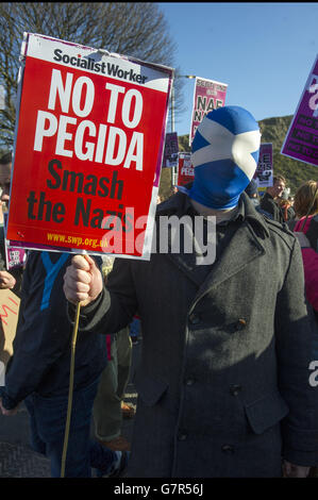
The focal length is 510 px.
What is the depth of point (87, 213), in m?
1.308
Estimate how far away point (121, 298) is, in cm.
150.7
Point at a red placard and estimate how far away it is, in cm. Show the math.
Pixel: (87, 149)
Edges: (81, 249), (91, 49)
Apparent size = √((91 - 81)² + (249 - 49)²) = 200 px
True size ≈ 50.2 cm
Depth = focal length · true size / apparent size = 510 · 50.2 / 200 = 128.0 cm
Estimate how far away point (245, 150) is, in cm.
142.5
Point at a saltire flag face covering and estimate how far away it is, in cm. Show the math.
Pixel: (223, 156)
Edges: (212, 207), (236, 106)
Apparent size = √((236 - 212)² + (207 - 106)²) = 104 px
True size ≈ 29.0 cm
Depth = focal length · true size / apparent size = 510 · 29.0 / 104 = 142.2 cm
